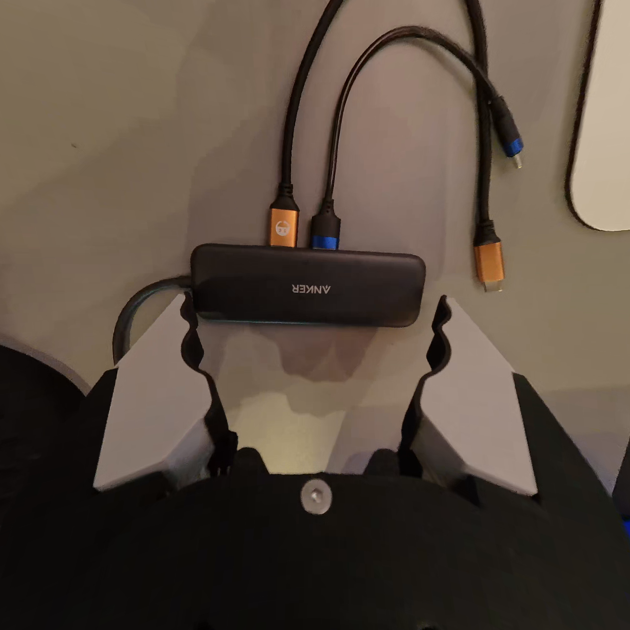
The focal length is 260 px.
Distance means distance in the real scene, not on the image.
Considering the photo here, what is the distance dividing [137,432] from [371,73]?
0.547ft

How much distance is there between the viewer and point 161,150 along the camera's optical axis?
125 millimetres

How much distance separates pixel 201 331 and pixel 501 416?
141mm

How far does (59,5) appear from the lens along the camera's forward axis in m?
0.109

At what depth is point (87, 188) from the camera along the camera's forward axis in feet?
0.419

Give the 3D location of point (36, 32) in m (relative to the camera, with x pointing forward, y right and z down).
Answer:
(0.111, -0.117, -0.118)

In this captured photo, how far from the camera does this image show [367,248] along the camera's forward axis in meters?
0.144

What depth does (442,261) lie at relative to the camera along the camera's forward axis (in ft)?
0.487

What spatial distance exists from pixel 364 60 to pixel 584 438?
0.274m

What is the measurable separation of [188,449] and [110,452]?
17 mm

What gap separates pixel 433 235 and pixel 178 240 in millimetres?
135

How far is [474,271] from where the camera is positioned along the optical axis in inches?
5.95

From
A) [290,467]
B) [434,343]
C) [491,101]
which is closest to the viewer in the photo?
[434,343]

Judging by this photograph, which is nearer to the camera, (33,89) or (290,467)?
(33,89)

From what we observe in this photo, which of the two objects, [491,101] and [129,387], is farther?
[491,101]

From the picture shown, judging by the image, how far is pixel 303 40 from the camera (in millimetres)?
117

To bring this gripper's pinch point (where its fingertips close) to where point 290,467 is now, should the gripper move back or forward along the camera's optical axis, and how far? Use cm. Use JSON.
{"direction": "forward", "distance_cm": 2.8}

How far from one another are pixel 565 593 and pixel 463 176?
0.506ft

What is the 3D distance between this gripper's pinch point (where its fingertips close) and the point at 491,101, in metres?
0.122

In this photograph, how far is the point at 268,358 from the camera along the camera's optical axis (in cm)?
15.8

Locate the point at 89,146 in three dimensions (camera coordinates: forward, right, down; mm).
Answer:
(123, -105, -78)

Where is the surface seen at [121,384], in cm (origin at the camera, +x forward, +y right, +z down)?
(7.6, -5.6, 2.0)

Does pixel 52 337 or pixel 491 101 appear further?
pixel 52 337

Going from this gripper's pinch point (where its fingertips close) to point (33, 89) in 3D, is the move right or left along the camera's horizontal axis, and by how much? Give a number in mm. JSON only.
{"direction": "left", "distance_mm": 124}

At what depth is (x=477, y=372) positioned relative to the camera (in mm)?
82

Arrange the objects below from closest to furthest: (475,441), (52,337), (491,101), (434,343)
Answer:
(475,441), (434,343), (491,101), (52,337)

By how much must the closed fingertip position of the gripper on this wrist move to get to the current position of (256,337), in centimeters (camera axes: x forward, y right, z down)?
(0.1, -3.4, 2.8)
